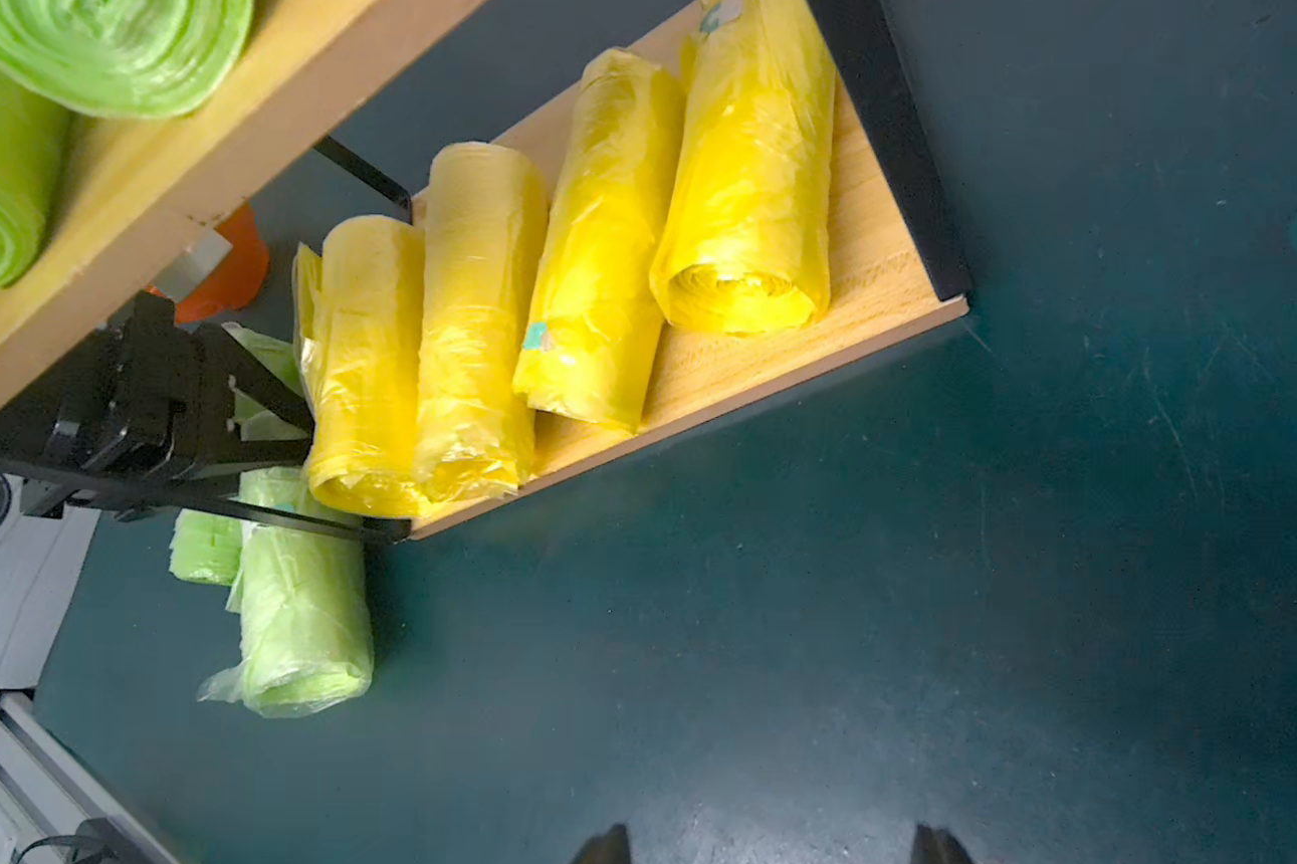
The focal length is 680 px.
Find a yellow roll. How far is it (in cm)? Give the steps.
Position in the image: (738, 276)
Opposite edges: (685, 122), (833, 126)
Span in the image = sqrt((833 - 685)^2 + (126 - 122)^2) = 148 px
Physical span ≈ 5.4 cm
Depth = focal length * physical span / span in the image = 680 * 5.4 / 148 = 24.8 cm
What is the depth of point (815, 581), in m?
0.25
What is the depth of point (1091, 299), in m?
0.23
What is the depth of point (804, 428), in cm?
26.4
